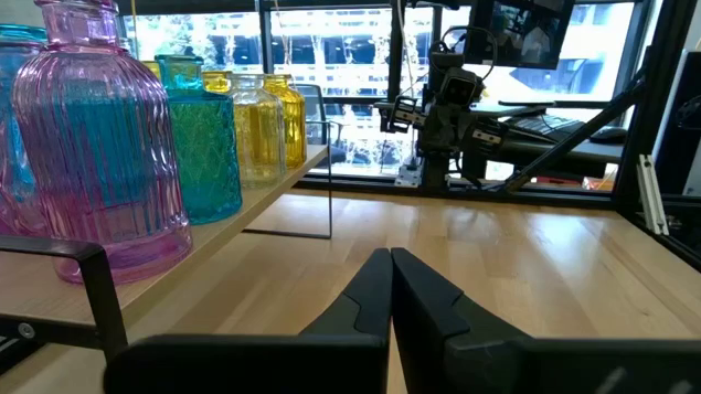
More than 1000 mm between the camera and point [402, 169]? No
Work out how far point [239, 320] is from point [452, 198]. (in millimeters) Digits only. 509
Depth comparison between point [358, 78] and point [53, 128]: which is farther? point [358, 78]
